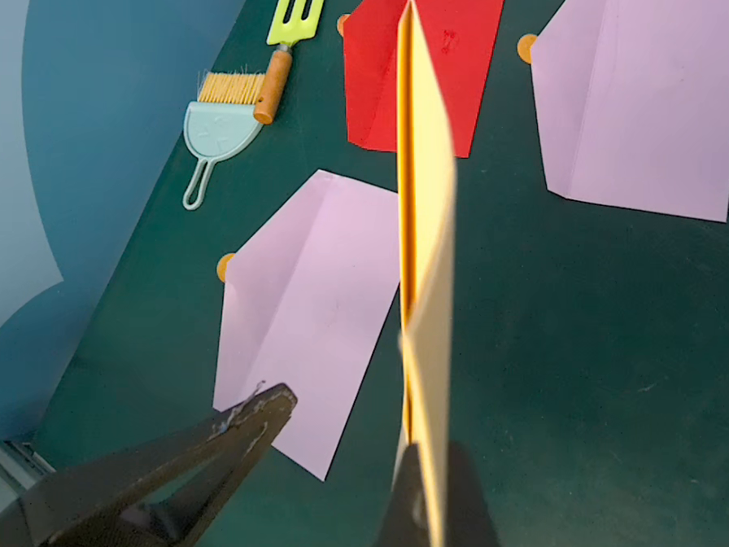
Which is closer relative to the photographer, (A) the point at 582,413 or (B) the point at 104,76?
(A) the point at 582,413

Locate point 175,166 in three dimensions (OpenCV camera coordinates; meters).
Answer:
(-0.222, -0.124, 0.666)

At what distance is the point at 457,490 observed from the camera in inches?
3.40

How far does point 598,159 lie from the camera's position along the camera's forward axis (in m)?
0.412

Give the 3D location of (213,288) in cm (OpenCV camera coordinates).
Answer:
(-14.9, 0.8, 58.4)

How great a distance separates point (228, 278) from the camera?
0.543 m

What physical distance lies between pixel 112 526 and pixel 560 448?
0.290 meters

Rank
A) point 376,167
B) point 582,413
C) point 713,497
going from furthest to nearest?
point 376,167 > point 582,413 > point 713,497

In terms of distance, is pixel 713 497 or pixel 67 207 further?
pixel 67 207

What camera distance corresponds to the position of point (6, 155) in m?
0.576

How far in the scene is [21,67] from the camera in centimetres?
55.9

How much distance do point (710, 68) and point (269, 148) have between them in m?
0.429

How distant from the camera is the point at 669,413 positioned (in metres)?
0.356

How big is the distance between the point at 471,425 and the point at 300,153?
30.6 centimetres

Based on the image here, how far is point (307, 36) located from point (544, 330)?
0.413m

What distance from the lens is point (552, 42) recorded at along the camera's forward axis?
0.438 m

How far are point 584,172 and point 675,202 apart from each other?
0.069m

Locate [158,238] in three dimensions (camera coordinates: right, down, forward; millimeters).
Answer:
(-228, -42, 646)

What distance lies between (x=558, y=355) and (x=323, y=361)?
19.6 centimetres

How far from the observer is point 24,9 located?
0.542 metres

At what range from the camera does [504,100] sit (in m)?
0.468

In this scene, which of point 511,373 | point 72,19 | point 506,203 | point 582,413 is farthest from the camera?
point 72,19

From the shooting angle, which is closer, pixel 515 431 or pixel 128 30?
pixel 515 431
